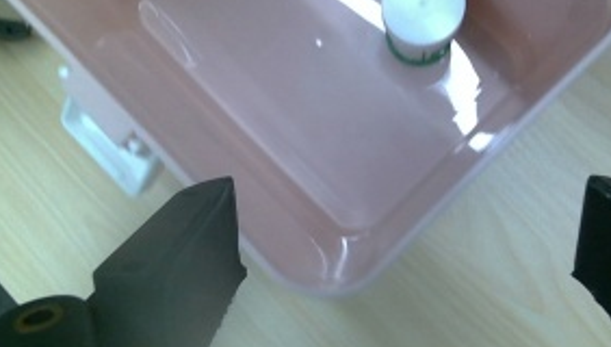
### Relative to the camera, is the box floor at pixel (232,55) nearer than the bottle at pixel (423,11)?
No.

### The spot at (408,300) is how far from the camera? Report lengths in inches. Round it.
Maybe 11 in.

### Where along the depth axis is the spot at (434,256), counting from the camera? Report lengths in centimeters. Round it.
27 cm from the camera.

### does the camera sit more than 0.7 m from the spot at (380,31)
No.

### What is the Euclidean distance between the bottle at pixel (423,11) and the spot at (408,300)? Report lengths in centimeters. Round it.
Just about 16 cm.

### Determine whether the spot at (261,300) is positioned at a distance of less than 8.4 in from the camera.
No.

